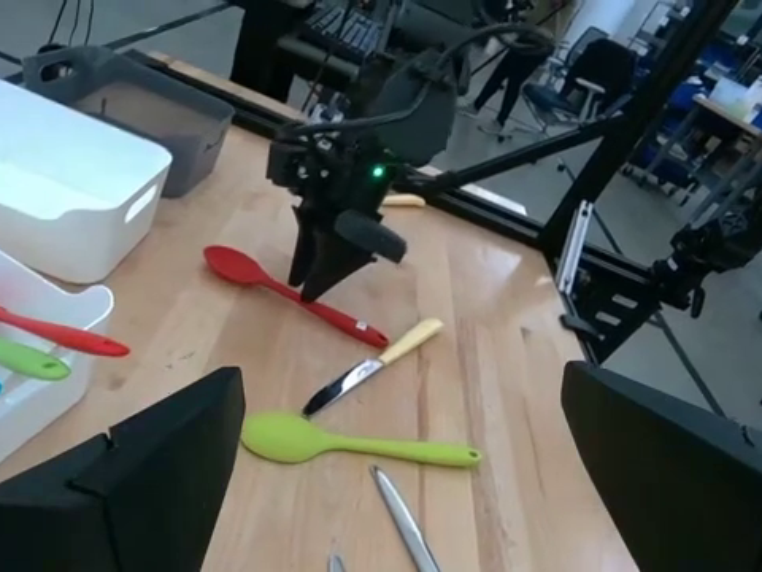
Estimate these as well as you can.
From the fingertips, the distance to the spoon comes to 397 millimetres.
